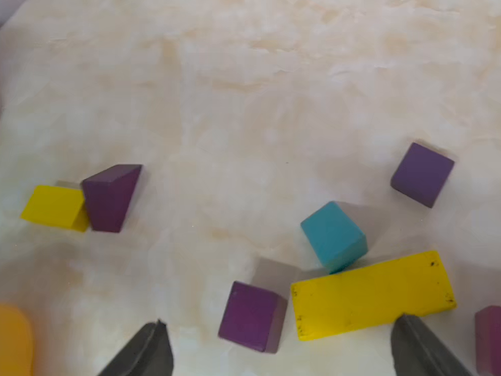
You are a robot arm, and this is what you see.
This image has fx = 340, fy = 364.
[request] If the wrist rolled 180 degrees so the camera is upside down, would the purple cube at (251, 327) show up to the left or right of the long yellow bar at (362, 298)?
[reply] Right
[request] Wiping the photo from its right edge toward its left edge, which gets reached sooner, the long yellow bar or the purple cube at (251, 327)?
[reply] The long yellow bar
